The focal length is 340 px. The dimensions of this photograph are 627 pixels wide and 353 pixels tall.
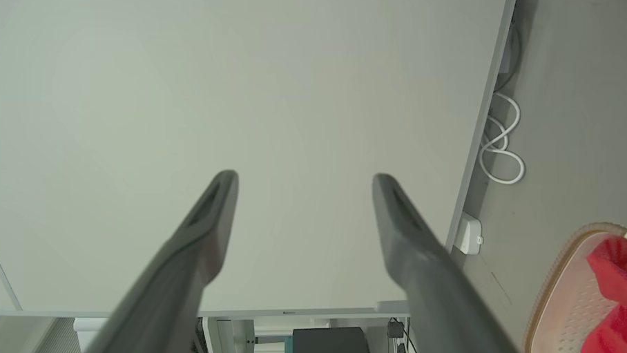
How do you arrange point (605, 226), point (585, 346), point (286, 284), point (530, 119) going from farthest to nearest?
point (286, 284) → point (530, 119) → point (585, 346) → point (605, 226)

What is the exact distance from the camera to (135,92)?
65.3 cm

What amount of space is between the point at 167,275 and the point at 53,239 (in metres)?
0.958

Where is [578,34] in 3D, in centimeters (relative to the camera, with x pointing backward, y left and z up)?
(-55.9, -45.2, 24.2)

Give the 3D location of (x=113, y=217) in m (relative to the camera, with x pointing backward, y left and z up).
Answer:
(-0.789, 0.474, -0.098)

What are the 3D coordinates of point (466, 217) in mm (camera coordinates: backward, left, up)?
(-918, -411, -110)

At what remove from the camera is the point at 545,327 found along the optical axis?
47.7cm

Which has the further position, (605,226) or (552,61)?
(552,61)

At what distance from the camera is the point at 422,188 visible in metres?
0.817

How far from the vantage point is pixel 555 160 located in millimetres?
626

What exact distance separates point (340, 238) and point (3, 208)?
799mm

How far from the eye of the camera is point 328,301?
98.4 centimetres

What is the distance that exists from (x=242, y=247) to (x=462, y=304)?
839mm

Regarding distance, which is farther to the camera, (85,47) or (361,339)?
(361,339)

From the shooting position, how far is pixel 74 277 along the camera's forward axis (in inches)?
34.13

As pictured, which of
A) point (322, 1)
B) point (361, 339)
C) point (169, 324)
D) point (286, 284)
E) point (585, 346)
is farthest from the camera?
point (361, 339)

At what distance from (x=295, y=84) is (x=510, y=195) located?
1.759ft

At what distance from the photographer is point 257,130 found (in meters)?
0.714

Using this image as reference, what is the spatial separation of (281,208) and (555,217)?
0.562 meters

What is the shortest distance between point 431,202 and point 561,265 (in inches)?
16.57

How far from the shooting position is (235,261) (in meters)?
0.882

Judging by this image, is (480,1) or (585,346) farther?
(480,1)

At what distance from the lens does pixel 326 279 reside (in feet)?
3.082
